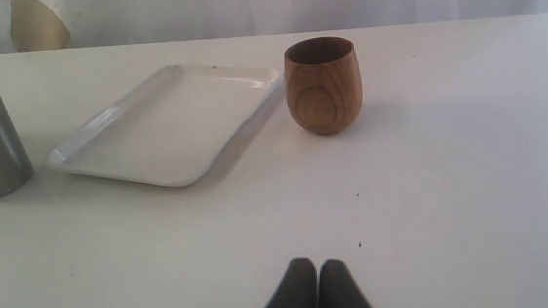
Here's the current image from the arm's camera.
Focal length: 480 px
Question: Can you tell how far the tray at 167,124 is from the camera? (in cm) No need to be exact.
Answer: 54 cm

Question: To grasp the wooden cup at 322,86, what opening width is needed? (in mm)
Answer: 74 mm

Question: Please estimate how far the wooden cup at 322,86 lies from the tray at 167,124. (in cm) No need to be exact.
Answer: 20 cm

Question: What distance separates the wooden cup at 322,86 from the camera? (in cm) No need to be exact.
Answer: 44 cm

